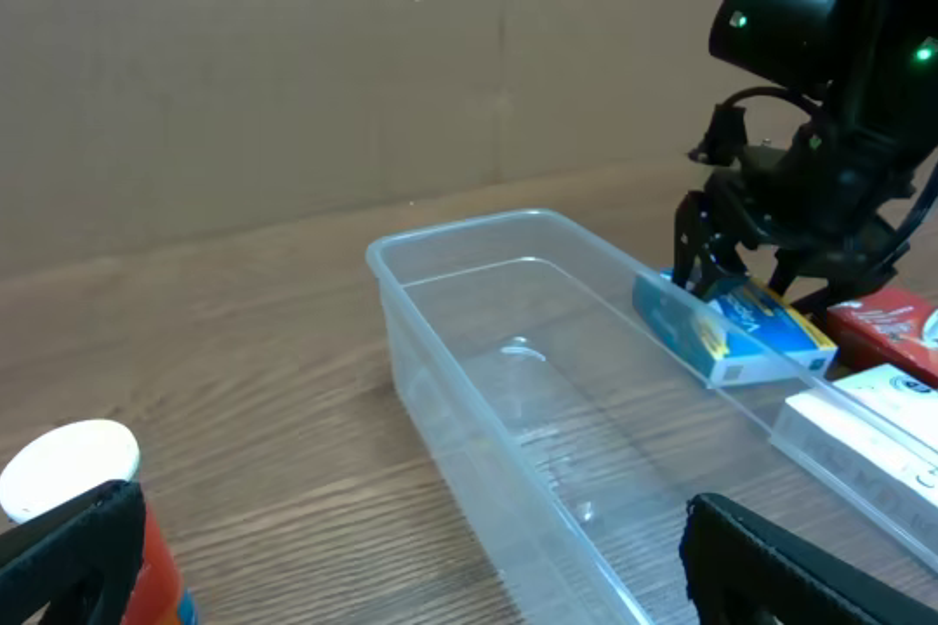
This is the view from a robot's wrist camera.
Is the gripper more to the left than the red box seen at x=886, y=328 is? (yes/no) Yes.
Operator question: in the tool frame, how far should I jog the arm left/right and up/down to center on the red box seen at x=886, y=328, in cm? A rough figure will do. Aligning the claw with the red box seen at x=886, y=328 in the gripper frame takes 31 centimetres to the right and 10 centimetres down.
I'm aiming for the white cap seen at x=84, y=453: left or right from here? left
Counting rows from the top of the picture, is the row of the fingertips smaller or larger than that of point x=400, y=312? The row number is larger for the fingertips.
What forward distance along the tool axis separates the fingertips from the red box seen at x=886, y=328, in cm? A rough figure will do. 25 centimetres ahead.
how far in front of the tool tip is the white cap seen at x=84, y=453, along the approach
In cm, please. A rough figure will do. The white cap seen at x=84, y=453: 5 centimetres.
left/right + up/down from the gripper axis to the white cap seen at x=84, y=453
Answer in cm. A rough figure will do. Move the gripper 9 centimetres to the left and 3 centimetres down.
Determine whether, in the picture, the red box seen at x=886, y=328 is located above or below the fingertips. In the picture, the red box seen at x=886, y=328 is above the fingertips.
